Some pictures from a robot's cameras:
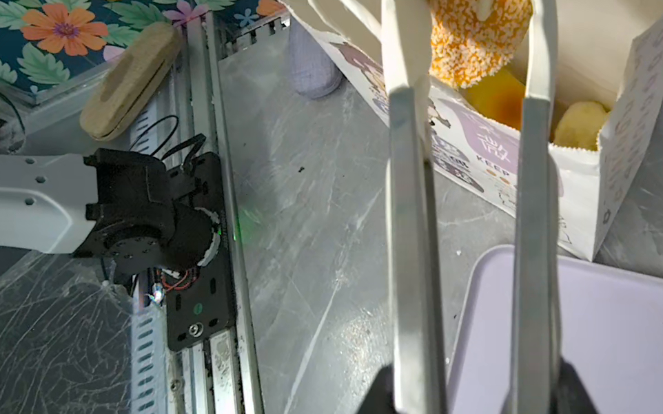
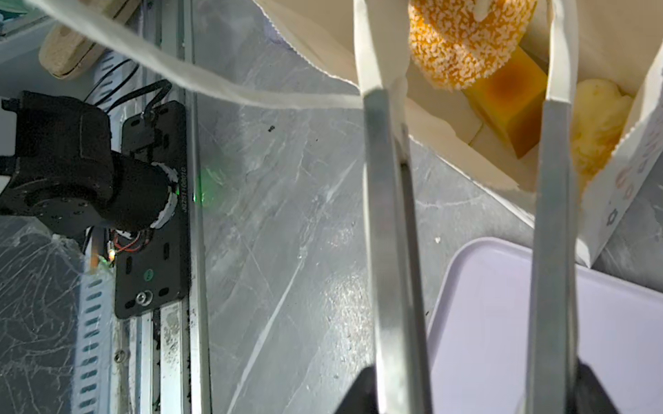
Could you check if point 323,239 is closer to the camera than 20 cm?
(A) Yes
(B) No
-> (B)
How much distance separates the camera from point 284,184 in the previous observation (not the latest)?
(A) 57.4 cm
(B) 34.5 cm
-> (A)
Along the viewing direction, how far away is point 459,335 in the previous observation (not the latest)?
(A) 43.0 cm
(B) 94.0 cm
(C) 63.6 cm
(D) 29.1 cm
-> (A)
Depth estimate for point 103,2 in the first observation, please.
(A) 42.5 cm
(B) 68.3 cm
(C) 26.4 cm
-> (B)
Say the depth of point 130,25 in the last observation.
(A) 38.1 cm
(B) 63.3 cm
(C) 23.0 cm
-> (B)
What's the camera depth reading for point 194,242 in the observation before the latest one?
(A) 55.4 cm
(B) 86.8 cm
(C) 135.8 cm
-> (A)
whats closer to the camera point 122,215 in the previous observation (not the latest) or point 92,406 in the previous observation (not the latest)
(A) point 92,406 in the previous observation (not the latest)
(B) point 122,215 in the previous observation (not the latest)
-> (B)
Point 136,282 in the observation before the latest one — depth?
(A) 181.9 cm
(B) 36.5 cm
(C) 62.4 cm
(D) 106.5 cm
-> (C)
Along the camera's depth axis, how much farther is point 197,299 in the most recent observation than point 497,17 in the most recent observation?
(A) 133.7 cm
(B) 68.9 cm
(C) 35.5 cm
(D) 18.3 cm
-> (C)
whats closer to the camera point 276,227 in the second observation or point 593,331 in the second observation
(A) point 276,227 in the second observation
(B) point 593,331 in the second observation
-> (B)
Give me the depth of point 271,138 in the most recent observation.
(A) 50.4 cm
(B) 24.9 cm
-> (A)
